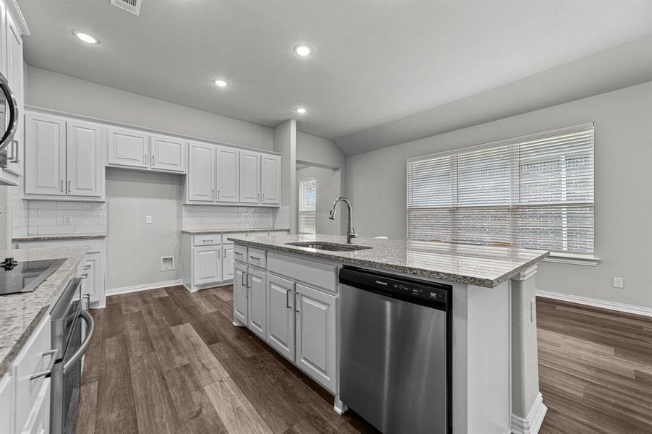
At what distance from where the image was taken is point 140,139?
3883 millimetres

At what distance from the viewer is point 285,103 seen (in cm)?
442

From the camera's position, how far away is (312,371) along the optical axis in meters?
1.84

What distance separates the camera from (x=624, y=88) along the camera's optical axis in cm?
334

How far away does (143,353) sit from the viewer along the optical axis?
233 cm

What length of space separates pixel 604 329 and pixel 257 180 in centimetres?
496

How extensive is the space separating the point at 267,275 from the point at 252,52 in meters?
2.45

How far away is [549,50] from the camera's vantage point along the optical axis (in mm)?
2984

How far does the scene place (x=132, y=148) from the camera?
382 cm

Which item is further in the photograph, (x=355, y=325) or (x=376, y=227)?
(x=376, y=227)

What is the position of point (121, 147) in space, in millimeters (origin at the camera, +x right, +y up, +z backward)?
(-2719, 930, -3744)

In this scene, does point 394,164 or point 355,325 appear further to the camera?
point 394,164

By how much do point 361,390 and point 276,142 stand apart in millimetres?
4887

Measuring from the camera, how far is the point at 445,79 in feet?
12.0

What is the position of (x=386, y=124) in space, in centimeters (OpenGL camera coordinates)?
(115, 176, -538)

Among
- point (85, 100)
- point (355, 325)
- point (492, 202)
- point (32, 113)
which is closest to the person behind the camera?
point (355, 325)

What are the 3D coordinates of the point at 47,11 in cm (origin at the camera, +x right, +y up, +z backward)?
(-247, 182, -249)

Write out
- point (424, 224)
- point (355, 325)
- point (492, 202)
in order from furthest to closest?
point (424, 224)
point (492, 202)
point (355, 325)

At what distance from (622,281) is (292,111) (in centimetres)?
504

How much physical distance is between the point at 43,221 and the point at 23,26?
2489 millimetres

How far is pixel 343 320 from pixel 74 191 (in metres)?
3.76

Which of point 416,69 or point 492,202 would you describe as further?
point 492,202

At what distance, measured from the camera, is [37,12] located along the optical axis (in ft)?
8.20
